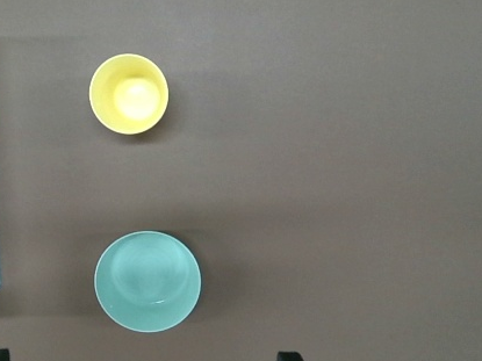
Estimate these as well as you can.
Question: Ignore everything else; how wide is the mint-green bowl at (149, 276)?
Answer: About 123 mm.

